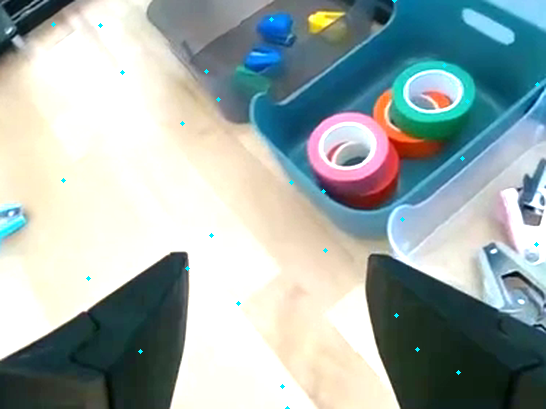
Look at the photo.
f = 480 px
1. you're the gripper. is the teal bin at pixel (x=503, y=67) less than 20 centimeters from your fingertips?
No.
